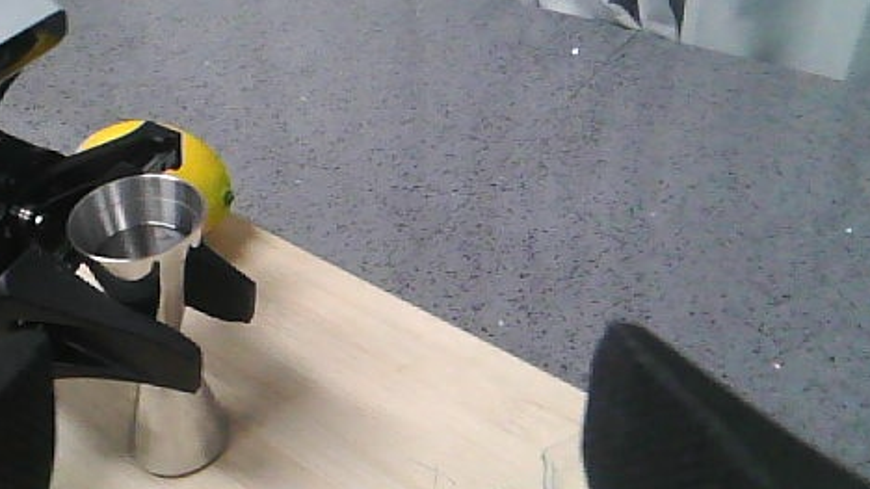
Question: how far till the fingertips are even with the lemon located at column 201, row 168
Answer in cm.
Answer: around 31.6 cm

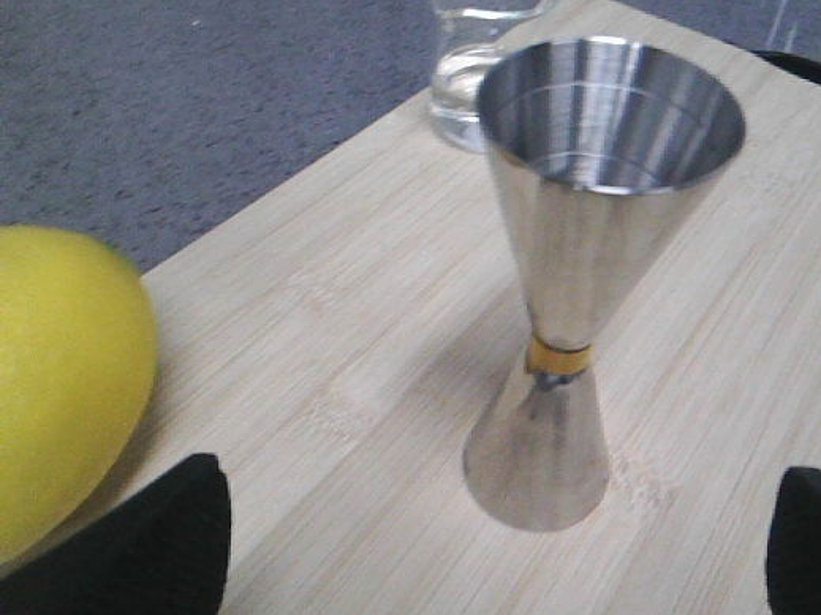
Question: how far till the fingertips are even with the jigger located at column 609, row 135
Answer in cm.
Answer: around 6.6 cm

